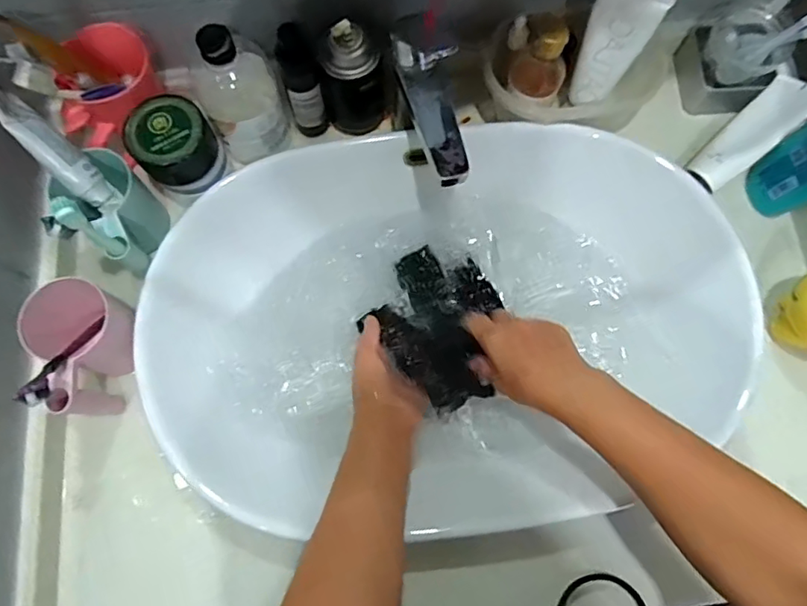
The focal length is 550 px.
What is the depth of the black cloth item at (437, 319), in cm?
59.5
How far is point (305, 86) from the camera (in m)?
0.54
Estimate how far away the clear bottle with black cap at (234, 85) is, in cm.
54.4
